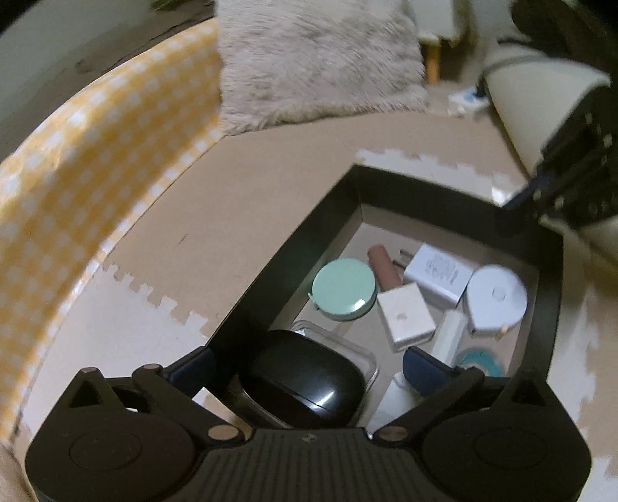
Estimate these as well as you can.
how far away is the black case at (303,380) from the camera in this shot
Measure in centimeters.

15.1 cm

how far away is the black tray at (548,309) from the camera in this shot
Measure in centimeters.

13.5 cm

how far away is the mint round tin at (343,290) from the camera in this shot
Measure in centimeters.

21.6 cm

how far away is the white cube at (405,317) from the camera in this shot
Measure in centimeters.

18.5 cm

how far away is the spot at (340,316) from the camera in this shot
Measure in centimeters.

21.0 cm

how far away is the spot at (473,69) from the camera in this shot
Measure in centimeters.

47.7 cm

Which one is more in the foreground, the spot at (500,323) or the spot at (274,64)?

the spot at (500,323)

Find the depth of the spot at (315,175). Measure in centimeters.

33.2 cm

